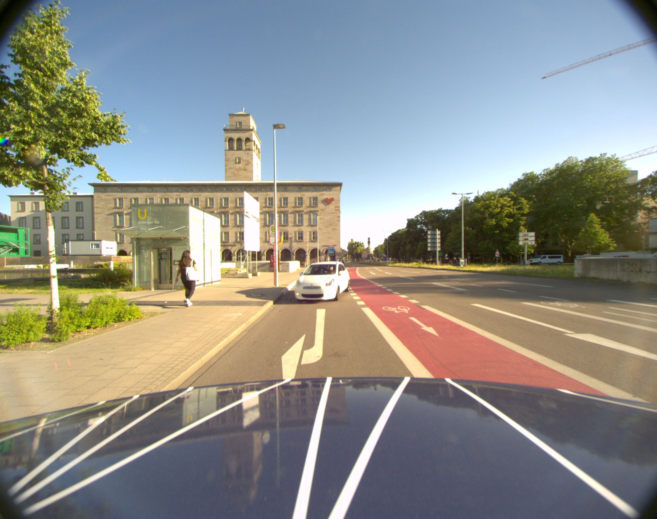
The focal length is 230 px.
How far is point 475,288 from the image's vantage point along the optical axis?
11512 mm

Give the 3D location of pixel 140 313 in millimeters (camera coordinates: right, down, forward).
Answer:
(-5681, 1529, 6903)

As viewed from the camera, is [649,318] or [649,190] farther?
[649,190]

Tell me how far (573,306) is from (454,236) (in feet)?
173

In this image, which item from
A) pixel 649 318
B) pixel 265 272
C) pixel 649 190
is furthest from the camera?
pixel 649 190

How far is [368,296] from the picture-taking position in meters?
10.3

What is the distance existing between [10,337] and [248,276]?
1481 centimetres

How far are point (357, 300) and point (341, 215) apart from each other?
159ft

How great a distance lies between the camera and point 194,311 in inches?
284

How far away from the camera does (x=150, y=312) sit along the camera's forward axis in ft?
23.3

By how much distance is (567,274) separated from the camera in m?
13.1

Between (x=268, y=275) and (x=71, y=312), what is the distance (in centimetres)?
1716

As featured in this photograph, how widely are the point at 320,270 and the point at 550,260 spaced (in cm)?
5444

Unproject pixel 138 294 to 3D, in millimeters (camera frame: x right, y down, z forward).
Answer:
(-9008, 1528, 10865)

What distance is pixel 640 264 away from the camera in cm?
992

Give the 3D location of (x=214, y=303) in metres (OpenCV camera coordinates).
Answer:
(-4.20, 1.52, 8.42)

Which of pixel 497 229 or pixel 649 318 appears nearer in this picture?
pixel 649 318

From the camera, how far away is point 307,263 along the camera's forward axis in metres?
56.1

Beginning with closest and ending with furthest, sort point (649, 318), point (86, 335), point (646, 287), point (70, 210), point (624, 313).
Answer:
point (86, 335) < point (649, 318) < point (624, 313) < point (646, 287) < point (70, 210)

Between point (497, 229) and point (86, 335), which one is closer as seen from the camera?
point (86, 335)

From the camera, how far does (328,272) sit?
32.9 feet

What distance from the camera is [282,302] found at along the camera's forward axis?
940 cm

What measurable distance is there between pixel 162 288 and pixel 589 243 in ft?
137
